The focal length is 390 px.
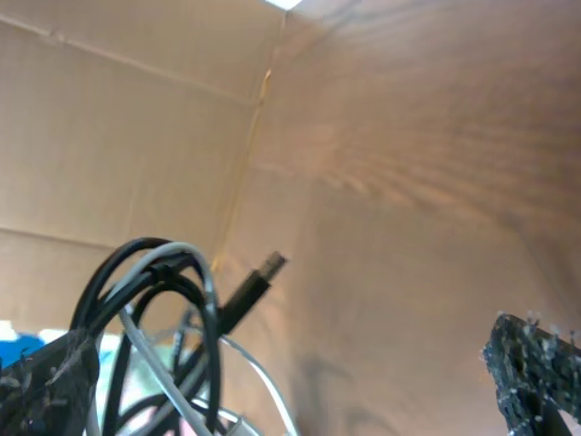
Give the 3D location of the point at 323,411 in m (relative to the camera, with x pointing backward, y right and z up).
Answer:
(-0.421, 0.036, -0.207)

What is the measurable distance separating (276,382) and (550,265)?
1.281 ft

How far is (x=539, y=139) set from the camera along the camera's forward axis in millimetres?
268

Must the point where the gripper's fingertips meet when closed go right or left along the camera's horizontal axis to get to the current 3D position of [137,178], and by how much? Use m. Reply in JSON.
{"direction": "left", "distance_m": 0.324}

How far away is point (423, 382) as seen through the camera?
0.31m

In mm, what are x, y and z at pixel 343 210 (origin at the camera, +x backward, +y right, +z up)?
(-474, 63, 9)

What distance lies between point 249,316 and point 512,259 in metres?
0.48

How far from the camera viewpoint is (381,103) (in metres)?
0.45

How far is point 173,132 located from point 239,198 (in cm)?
19.8

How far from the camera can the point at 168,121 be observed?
0.83 meters

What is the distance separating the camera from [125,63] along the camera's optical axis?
2.526 feet

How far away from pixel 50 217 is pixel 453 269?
0.77 meters

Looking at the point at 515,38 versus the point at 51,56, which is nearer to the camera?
the point at 515,38

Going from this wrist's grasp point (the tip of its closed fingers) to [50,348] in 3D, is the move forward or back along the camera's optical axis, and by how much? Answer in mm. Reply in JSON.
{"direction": "back", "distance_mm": 17}

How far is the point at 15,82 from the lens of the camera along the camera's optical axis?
707mm

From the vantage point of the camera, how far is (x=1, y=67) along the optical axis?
27.36 inches

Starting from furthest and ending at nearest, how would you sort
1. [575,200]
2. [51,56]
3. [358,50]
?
[51,56] → [358,50] → [575,200]

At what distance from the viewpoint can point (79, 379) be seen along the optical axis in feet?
0.29

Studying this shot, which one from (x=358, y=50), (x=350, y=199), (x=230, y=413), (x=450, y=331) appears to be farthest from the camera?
(x=230, y=413)

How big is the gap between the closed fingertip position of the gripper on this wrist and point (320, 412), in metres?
0.38

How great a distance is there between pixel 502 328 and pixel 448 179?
10.41 inches

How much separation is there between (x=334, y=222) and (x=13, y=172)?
0.64 meters

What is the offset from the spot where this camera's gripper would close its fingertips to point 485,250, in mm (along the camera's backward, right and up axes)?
(-192, 144, 11)

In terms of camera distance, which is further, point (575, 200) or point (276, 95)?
point (276, 95)

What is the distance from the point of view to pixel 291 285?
0.56 metres

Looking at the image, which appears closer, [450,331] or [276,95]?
[450,331]

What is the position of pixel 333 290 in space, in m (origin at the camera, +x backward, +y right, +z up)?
(-0.455, 0.049, -0.083)
